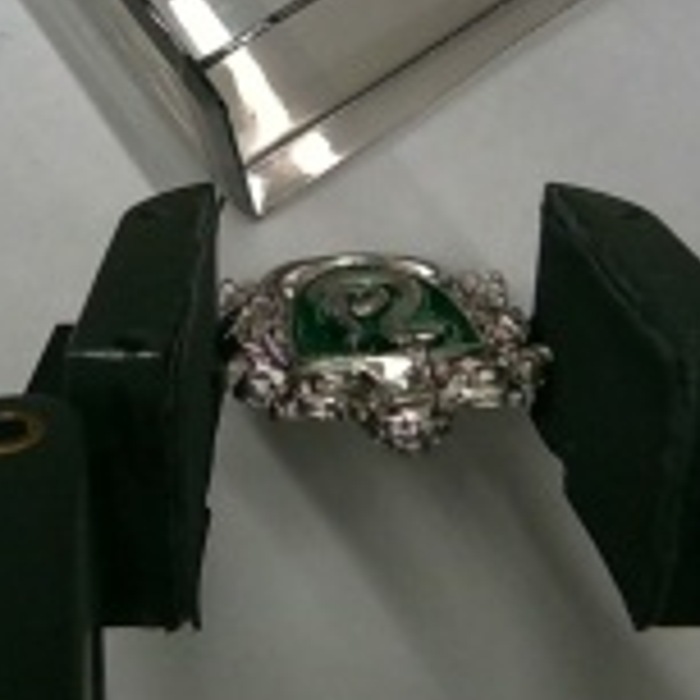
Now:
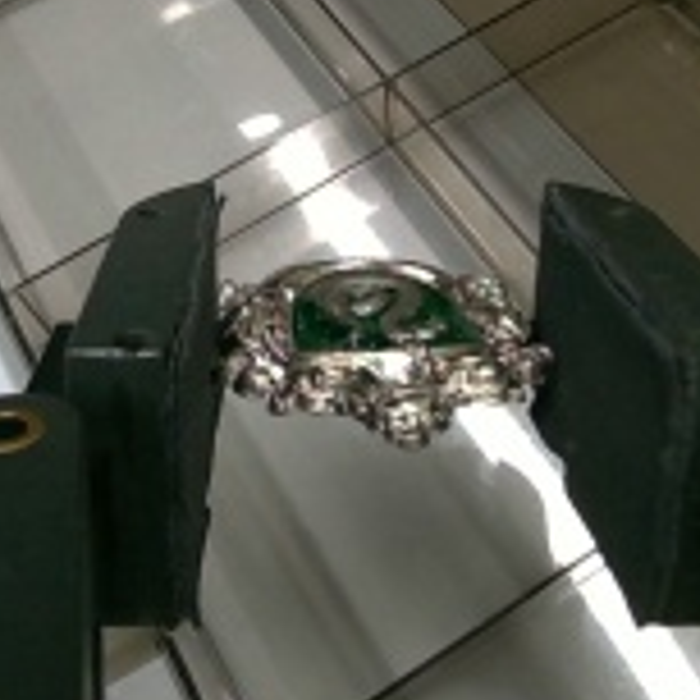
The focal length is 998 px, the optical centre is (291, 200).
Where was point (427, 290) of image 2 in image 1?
on the gripper
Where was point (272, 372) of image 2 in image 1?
moved
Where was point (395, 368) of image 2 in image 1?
moved
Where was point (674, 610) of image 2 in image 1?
on the gripper
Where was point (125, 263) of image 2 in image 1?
on the gripper
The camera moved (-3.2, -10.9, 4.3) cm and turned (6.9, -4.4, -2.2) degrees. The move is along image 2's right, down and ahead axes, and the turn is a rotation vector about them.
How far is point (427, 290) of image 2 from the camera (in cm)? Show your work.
Same point in image 1: it moves with the camera, so can't triangulate
Depth ≈ 9.4 cm
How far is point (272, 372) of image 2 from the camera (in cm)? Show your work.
Same point in image 1: it moved, so can't triangulate
Depth ≈ 8.6 cm
